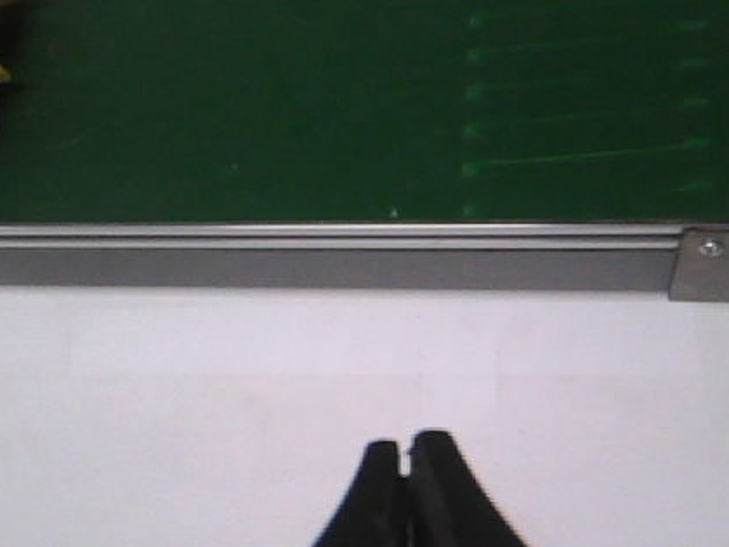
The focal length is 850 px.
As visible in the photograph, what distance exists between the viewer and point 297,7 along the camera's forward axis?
0.328 meters

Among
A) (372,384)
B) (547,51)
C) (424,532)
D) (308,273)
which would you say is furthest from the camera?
(308,273)

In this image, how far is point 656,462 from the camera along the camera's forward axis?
0.310 meters

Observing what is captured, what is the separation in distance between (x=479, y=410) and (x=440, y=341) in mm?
33

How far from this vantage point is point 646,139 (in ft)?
0.917

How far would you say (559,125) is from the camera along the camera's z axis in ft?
0.946

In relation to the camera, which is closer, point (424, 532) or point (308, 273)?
point (424, 532)

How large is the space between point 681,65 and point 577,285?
95 mm

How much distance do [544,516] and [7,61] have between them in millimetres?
274

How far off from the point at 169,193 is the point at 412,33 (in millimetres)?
106

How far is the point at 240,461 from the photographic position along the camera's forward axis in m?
0.346

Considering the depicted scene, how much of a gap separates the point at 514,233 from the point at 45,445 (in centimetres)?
21.9

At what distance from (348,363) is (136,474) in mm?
97

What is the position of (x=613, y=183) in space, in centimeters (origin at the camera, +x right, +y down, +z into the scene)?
(8.2, -3.0, 27.7)

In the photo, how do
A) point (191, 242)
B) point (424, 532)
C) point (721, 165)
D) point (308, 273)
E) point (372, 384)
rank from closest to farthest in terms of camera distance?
point (424, 532)
point (721, 165)
point (191, 242)
point (372, 384)
point (308, 273)

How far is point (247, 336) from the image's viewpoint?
1.197ft

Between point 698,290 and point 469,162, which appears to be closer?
point 469,162

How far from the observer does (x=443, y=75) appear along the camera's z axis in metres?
0.305

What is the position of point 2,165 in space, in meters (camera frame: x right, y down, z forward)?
(-0.138, -0.041, 0.335)

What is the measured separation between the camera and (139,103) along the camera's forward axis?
13.01 inches

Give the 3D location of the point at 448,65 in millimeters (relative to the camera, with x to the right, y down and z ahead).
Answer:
(30, -75, 306)

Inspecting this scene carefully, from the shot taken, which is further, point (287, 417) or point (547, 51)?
point (287, 417)

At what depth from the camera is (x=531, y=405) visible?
328 millimetres
